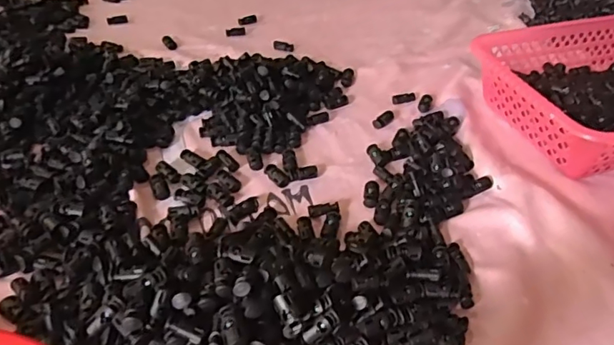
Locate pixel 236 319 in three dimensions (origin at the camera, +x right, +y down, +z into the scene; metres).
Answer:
(-0.043, 0.092, 0.346)

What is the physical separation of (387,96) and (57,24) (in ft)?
1.50

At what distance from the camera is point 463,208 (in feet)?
1.52

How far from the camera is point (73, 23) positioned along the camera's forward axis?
72.7cm

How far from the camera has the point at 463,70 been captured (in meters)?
0.64

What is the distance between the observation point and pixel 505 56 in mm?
583

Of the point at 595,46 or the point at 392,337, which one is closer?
the point at 392,337

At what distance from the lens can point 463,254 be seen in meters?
0.42

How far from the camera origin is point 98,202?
461 mm

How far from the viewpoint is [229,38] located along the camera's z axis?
704 millimetres

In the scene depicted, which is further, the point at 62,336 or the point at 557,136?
the point at 557,136

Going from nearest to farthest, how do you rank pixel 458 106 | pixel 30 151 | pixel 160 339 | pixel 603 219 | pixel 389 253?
pixel 160 339, pixel 389 253, pixel 603 219, pixel 30 151, pixel 458 106

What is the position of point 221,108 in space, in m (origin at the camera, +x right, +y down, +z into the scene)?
(-0.090, -0.071, 0.574)

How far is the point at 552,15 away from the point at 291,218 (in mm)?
556

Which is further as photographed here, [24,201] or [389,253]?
[24,201]

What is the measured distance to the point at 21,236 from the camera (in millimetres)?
433

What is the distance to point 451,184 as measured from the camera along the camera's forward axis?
1.531ft

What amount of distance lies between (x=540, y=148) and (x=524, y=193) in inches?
3.22

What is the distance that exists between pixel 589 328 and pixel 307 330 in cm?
20.6

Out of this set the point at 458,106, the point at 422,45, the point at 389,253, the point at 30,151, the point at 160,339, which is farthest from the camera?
the point at 422,45

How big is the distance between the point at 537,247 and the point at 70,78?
0.50 meters

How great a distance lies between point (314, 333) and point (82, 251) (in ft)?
0.62

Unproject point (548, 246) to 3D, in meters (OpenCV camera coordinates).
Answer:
(0.205, 0.062, 0.427)
